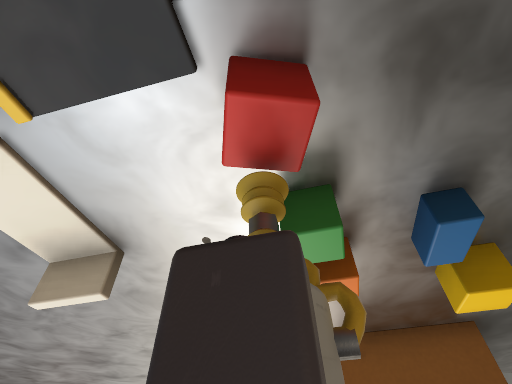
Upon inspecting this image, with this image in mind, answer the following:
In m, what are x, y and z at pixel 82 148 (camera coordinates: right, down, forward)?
(-0.109, -0.027, 0.180)

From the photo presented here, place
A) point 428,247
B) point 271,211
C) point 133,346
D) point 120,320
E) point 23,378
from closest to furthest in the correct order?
point 271,211 < point 428,247 < point 120,320 < point 133,346 < point 23,378

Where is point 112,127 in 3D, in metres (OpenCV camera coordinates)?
(-0.085, -0.038, 0.170)

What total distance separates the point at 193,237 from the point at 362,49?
0.188 meters

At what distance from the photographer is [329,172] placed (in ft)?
0.653

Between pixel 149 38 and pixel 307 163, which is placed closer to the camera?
pixel 149 38

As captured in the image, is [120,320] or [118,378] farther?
[118,378]

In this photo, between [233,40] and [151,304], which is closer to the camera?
[233,40]

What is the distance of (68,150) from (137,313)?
259mm

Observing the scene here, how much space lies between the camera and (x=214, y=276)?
0.062 metres

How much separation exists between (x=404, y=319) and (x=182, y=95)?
1.364ft

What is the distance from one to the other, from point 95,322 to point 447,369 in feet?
1.542

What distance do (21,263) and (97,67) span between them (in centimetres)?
23.8

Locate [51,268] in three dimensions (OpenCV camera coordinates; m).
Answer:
(-0.184, 0.069, 0.257)

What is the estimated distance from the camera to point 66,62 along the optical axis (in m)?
0.137

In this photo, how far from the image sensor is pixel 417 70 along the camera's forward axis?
0.490 ft

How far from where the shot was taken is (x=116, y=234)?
0.802 ft

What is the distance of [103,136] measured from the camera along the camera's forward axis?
17.4 cm

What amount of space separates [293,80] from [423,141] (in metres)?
0.106

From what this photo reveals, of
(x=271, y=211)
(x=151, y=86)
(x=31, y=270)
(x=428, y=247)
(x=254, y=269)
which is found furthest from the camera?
(x=31, y=270)

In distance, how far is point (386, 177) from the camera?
20.4cm

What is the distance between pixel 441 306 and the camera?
0.369 meters

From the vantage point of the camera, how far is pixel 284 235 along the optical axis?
2.57 inches
